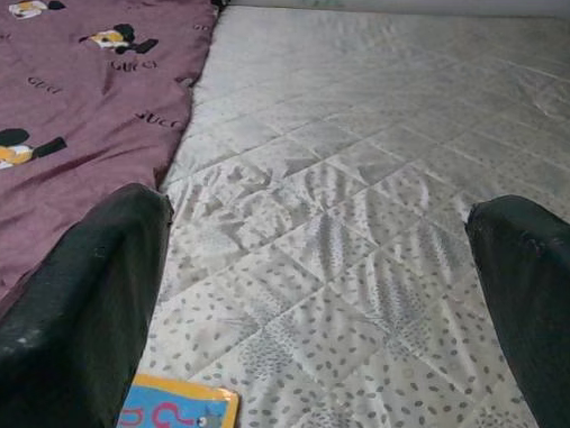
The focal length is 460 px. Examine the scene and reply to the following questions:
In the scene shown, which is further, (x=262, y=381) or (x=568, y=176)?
(x=568, y=176)

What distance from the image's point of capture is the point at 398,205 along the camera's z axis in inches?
26.58

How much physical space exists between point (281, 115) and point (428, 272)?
0.430 metres

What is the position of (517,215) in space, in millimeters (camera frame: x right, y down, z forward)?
(44, 0, 87)

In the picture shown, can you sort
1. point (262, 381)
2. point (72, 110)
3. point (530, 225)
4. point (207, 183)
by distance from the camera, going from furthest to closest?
point (72, 110)
point (207, 183)
point (262, 381)
point (530, 225)

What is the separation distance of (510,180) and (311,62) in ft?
1.757

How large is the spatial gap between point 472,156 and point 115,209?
0.791 metres

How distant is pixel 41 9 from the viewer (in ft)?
3.881

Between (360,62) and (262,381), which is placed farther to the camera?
(360,62)

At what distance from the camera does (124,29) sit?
1.107m

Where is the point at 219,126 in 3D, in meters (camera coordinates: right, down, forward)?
(-0.118, -0.159, 0.826)

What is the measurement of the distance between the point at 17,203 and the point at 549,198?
772 mm

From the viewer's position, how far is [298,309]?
53.1 cm

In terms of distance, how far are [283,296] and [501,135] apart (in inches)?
21.75

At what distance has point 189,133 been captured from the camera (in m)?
0.806

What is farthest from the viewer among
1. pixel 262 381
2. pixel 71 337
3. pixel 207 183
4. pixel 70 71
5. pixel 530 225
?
pixel 70 71

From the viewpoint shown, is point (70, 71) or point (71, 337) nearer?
point (71, 337)

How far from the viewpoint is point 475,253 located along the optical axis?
0.344 ft

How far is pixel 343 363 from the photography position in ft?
1.582

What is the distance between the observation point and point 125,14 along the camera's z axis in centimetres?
118.2

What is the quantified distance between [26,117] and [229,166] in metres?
0.389

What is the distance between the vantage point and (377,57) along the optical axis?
3.582 feet

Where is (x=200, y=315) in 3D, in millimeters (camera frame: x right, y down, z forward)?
(-95, 114, 523)
